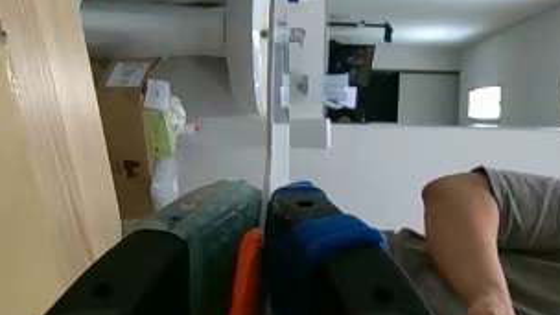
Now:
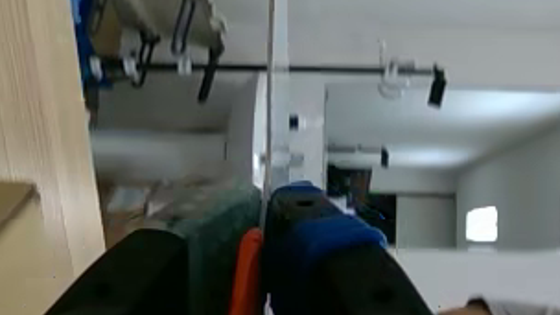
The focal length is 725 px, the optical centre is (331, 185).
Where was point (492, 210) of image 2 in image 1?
[496, 89]
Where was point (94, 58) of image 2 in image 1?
out of view
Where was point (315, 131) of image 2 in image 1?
[317, 5]
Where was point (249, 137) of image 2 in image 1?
[249, 12]
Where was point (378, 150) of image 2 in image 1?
[381, 25]
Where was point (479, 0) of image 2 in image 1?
out of view
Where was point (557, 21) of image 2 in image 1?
out of view
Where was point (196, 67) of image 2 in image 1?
out of view
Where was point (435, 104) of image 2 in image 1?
out of view
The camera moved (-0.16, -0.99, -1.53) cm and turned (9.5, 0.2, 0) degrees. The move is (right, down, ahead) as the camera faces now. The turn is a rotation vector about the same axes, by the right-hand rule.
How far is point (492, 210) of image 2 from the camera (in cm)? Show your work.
Same point in image 1: (496, 89)
Lens distortion: small
With the camera's turn undone = (496, 89) rotated by (-9.5, -0.2, 0) degrees = (492, 210)
Shift in x = 492 - 492 = 0 px, too small to triangulate
Depth ≈ 293.6 cm
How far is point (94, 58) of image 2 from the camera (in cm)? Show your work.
Same point in image 1: out of view, so can't triangulate
Depth ≈ 189.5 cm
